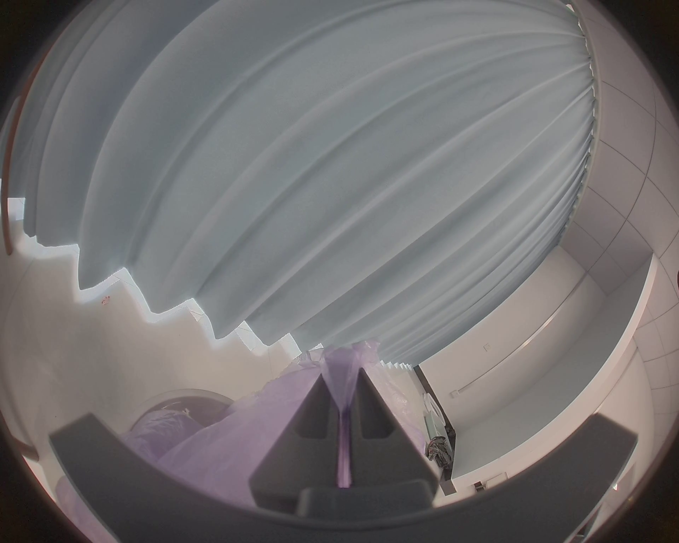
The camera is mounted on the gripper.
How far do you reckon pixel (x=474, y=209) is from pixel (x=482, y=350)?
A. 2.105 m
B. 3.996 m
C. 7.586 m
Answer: A
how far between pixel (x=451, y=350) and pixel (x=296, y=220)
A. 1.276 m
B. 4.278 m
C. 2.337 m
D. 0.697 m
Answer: C
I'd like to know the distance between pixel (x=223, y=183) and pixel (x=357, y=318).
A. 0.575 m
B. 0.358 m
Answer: A
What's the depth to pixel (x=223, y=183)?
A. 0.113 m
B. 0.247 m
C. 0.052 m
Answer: B
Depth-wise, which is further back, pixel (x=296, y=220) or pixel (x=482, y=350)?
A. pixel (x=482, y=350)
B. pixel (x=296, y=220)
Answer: A
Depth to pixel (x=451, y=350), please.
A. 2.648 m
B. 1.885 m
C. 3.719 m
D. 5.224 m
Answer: B
